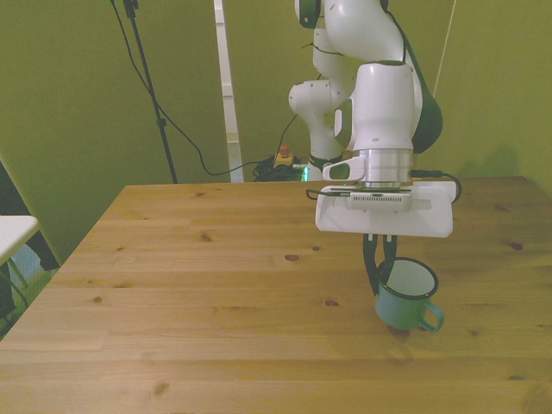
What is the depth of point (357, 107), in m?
0.491
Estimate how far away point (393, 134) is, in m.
0.472
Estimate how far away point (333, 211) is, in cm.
53.3
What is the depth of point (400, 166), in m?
0.475
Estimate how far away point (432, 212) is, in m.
0.480
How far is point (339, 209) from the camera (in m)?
0.529
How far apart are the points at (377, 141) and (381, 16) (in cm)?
29.5
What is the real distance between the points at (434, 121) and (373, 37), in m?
0.200
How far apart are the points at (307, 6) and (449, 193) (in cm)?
53.6
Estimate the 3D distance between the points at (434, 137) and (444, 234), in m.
0.176
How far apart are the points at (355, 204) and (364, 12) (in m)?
0.360
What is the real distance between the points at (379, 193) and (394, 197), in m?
0.027
